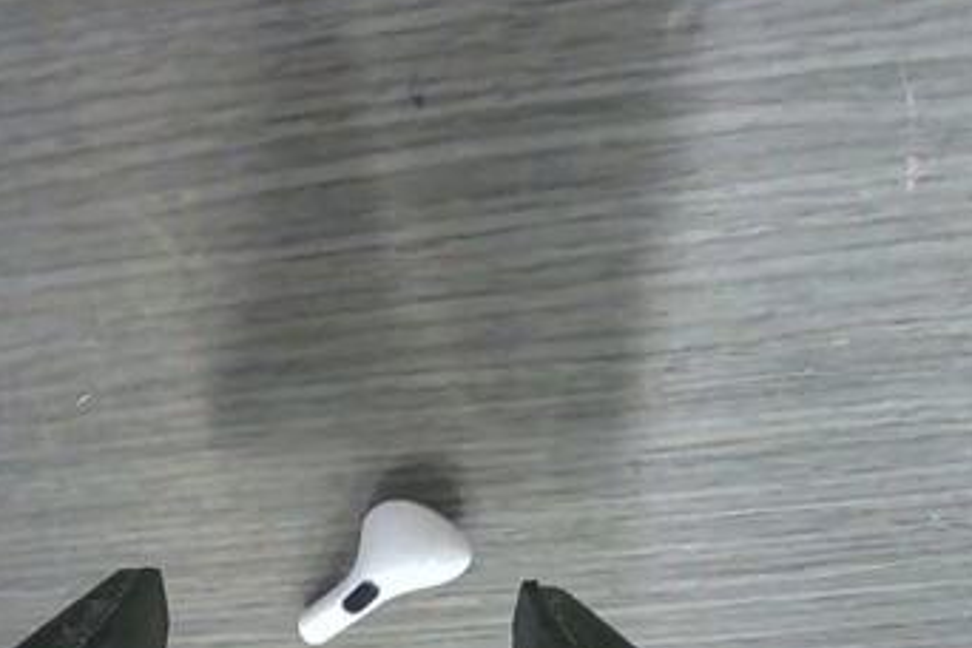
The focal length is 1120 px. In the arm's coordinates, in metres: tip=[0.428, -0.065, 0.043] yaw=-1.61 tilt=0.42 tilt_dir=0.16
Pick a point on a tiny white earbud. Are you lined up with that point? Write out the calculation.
Tiny white earbud: pixel (416, 549)
Spot straight below the gripper: (348, 509)
Gap right in the image ≈ 0.011 m
Gap up in the image ≈ -0.001 m
Image right, in the arm's axes = (cos(yaw), sin(yaw)) = (cos(-1.61), sin(-1.61)) = (-0.039, -0.999)
Image up, in the arm's axes = (-sin(yaw), cos(yaw)) = (0.999, -0.039)
Move = gap right × image right + gap up × image up = 0.011 × (-0.039, -0.999) + (-0.001) × (0.999, -0.039) = (-0.001, -0.011) m
New position = tip + move = (0.428, -0.065) + (-0.001, -0.011) = (0.427, -0.076) m
Length of the move = √((-0.001)² + (-0.011)²) = 0.011 m
Lined up (within 0.02 m)? 0.011 < 0.02, so yes
